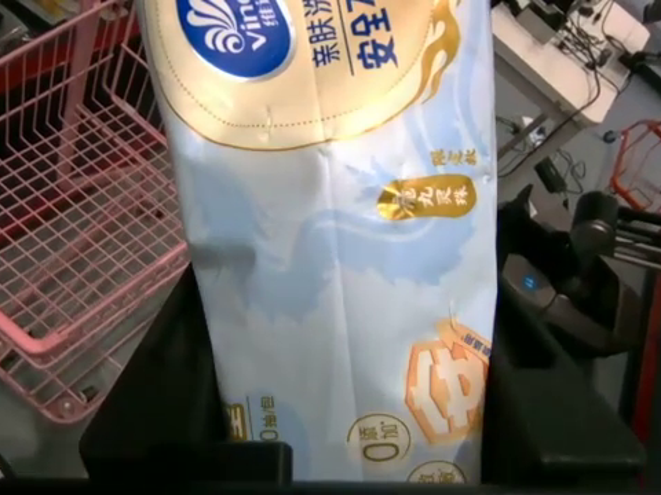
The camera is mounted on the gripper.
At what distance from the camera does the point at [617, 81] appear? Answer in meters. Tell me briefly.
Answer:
Maybe 1.3 m.
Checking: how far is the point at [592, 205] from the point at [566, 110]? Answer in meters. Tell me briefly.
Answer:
The distance is about 0.5 m.
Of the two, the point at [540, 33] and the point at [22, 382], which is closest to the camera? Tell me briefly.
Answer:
The nearer one is the point at [22, 382].
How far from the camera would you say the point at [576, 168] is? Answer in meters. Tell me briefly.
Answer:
Around 2.4 m.
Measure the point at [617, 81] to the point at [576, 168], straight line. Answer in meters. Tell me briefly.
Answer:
Close to 1.2 m.
